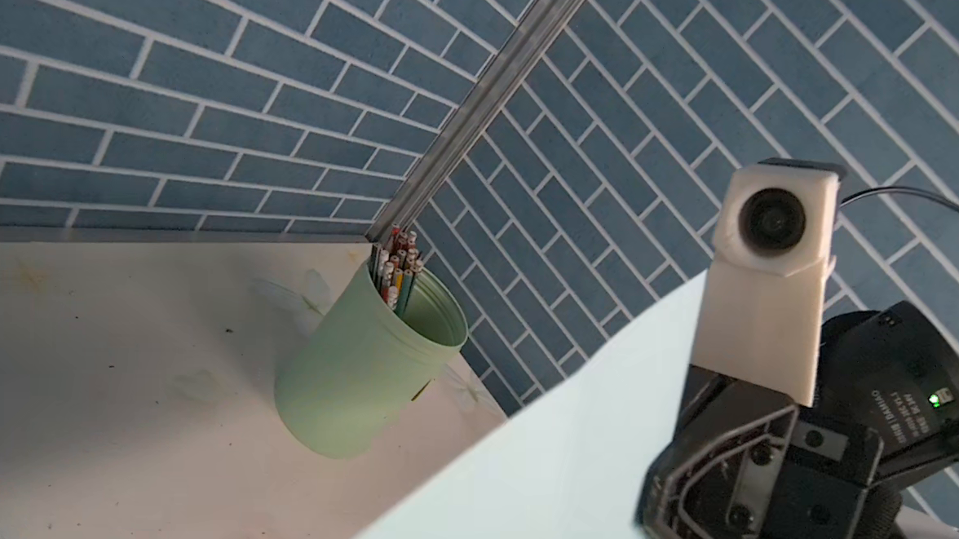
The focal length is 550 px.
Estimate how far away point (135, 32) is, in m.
0.390
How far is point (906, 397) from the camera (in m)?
0.226
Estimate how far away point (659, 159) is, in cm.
66.6
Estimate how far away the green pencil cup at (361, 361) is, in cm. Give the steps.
Actual size ≈ 18.2 cm
Edge pixels: (294, 434), (438, 278)
Size in the image = √((438 - 294)² + (434 - 278)²) = 212 px
Distance from the camera = focal length · actual size / size in the image = 550 · 18.2 / 212 = 47.2 cm
